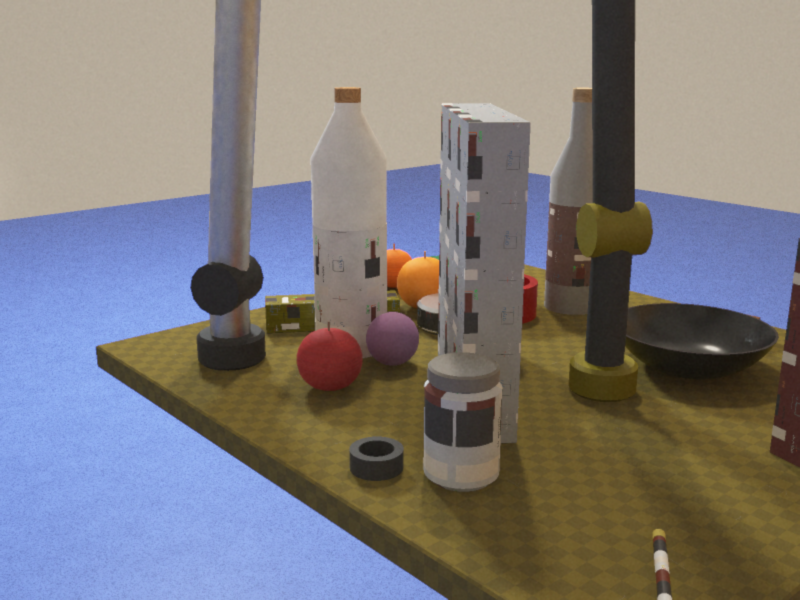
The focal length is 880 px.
Determine the distance from the bottle at (x=349, y=221) to the jar at (x=462, y=421). -> 0.353 m
Report the depth value at the bottle at (x=349, y=221). -> 0.995 m
Give me the range from the camera to the jar at (x=462, y=421). -> 0.717 m
How far do you reckon point (x=380, y=269) is from point (x=455, y=364)? -> 0.316 m
